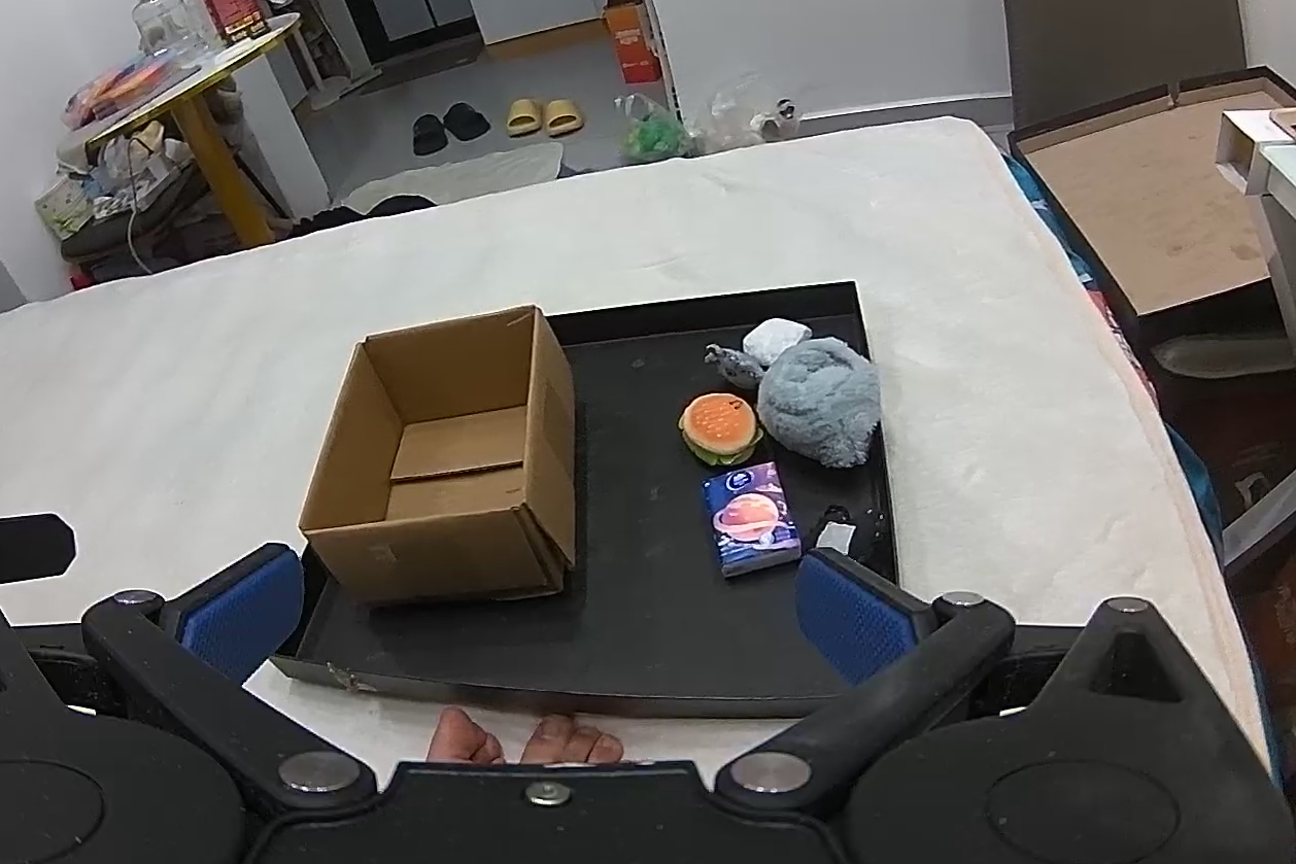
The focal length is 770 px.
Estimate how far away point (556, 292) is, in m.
0.706
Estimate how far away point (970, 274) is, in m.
0.535
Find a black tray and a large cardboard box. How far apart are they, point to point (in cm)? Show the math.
Black tray: pixel (649, 631), depth ≈ 41.1 cm
Large cardboard box: pixel (443, 474), depth ≈ 53.8 cm
Gap in the image plane ≈ 14.8 cm
Depth gap = 53.8 - 41.1 = 12.7 cm
Total distance = √(gap in the image plane² + depth gap²) = √(14.8² + 12.7²) = 19.5 cm
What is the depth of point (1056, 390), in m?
0.424
